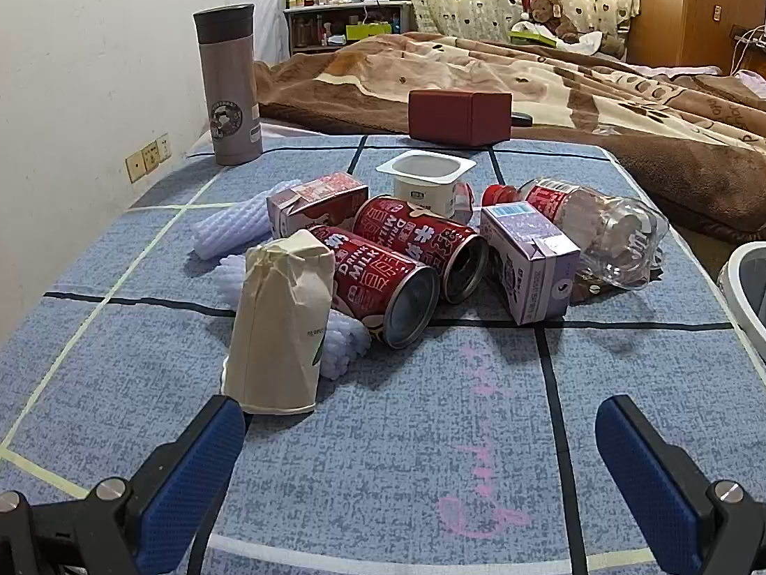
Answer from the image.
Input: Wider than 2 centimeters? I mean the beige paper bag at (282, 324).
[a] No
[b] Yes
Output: b
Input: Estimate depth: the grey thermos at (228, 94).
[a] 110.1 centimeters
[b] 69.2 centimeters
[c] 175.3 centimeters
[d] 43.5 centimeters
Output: d
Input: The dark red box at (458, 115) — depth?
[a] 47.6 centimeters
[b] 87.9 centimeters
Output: a
